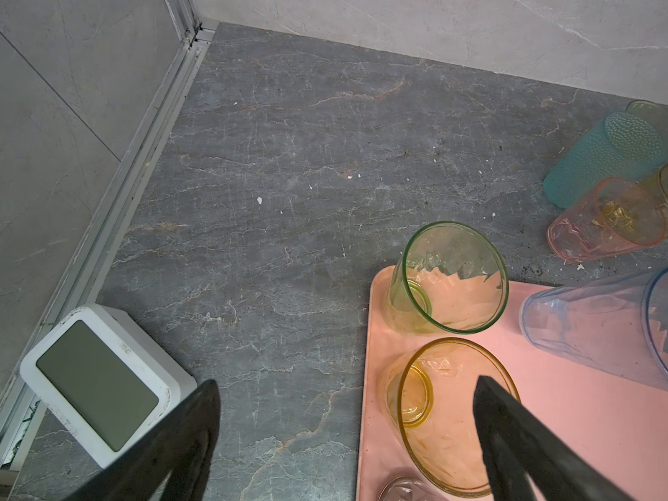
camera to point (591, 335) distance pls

Looks like 22.5 cm.

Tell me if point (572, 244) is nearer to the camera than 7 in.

no

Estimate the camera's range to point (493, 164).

Somewhere near 42.6 cm.

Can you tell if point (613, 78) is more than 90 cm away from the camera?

no

